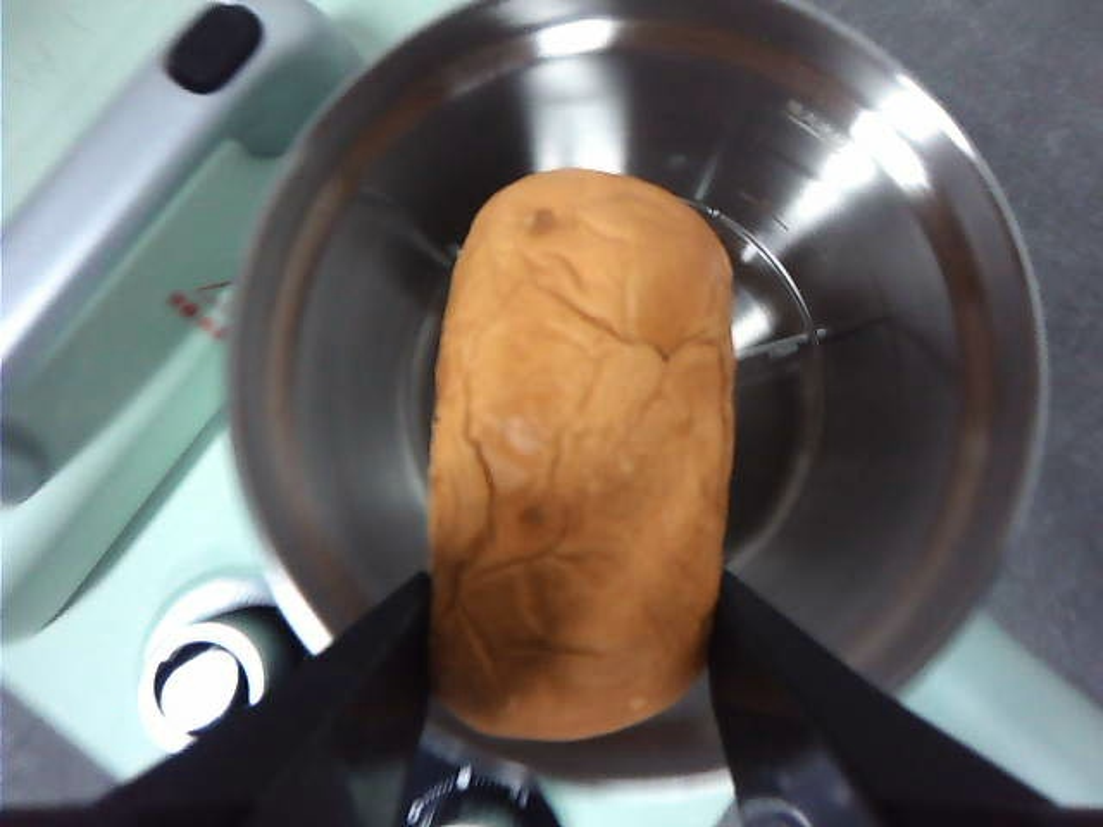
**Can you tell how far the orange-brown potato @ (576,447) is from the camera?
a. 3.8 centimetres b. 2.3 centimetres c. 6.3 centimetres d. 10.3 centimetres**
d

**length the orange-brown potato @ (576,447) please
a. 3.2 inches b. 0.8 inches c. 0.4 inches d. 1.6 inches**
a

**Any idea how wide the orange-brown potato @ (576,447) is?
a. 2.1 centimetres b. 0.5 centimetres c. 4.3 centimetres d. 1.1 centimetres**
c

